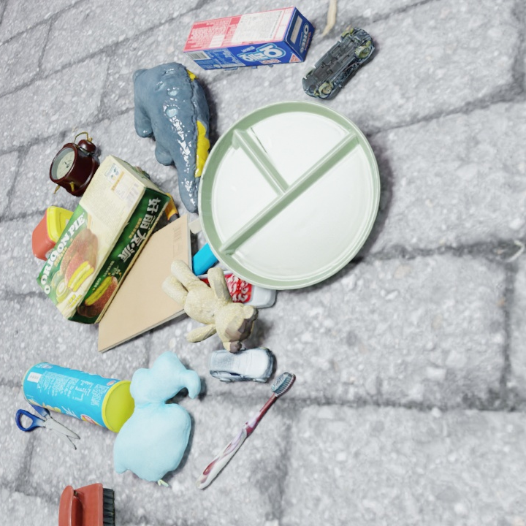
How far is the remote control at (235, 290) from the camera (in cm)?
87.9
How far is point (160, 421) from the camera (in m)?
0.85
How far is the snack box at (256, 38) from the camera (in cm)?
99.0
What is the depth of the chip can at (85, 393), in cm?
98.0
